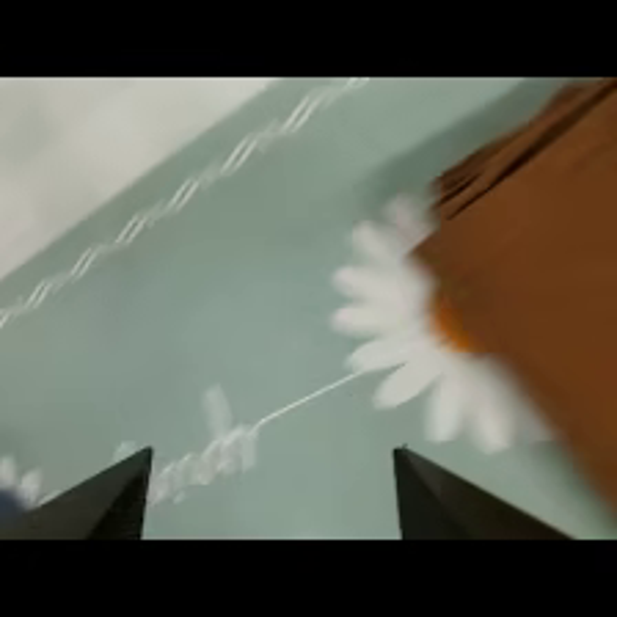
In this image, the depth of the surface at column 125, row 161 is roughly 13 inches.
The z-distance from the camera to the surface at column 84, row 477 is 14 inches.
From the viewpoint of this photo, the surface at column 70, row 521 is 5 inches away.
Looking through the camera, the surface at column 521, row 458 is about 11 inches away.
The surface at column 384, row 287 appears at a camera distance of 12 inches.
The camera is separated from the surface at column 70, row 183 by 13 inches.
